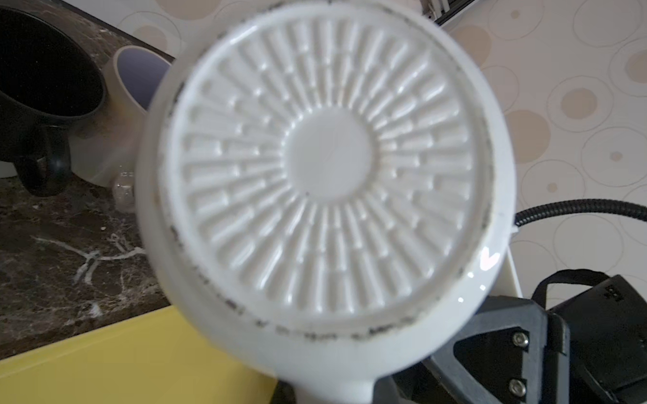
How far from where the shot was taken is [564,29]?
0.621m

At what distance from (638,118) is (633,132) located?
2.4 centimetres

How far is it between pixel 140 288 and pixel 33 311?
85 millimetres

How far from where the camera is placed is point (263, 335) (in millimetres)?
62

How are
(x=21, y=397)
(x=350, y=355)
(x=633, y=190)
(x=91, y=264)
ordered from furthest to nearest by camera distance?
(x=633, y=190)
(x=91, y=264)
(x=21, y=397)
(x=350, y=355)

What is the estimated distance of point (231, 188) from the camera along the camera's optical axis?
68 mm

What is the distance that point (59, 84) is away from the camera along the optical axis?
11.12 inches

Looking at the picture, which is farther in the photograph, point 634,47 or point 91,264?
point 634,47

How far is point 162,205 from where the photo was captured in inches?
2.57

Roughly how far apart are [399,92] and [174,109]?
0.048 meters

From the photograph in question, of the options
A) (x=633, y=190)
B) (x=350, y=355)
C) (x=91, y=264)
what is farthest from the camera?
(x=633, y=190)

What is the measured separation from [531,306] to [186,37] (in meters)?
0.617

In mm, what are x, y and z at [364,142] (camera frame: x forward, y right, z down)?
(71, 9, -12)

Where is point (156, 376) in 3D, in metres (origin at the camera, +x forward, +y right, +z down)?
(0.308, -0.153, 0.149)

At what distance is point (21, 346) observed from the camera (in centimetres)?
24.5

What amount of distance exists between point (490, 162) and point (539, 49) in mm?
757

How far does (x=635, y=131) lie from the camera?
0.563 m

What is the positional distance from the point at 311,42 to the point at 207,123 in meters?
0.029

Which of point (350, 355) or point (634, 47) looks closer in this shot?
point (350, 355)

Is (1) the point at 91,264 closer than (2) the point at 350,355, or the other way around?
(2) the point at 350,355

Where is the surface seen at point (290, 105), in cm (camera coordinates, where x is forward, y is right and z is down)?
(7.2, -0.7, -2.0)

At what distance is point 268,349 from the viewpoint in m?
0.063

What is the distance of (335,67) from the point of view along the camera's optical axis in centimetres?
7.3
